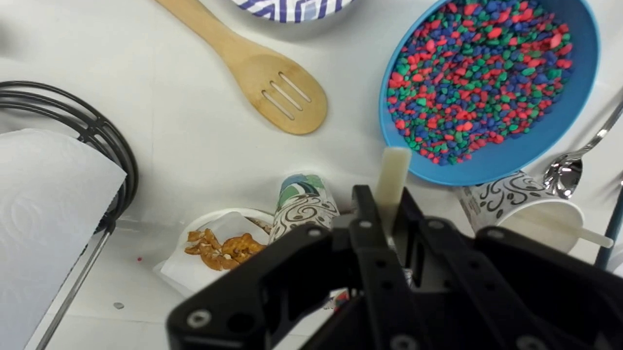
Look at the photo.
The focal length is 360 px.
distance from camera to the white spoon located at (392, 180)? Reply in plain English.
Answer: The depth is 0.147 m.
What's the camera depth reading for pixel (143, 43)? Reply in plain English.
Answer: I'd say 0.308 m.
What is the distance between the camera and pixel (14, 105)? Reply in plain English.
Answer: Estimated at 0.299 m.
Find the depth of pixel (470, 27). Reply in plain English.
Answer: The camera is 0.282 m from pixel (470, 27).
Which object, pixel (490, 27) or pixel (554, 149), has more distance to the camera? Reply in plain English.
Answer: It's pixel (554, 149).
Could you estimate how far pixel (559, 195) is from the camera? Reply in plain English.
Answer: Roughly 0.422 m.
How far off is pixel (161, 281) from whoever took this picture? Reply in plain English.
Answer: 0.470 m, roughly.
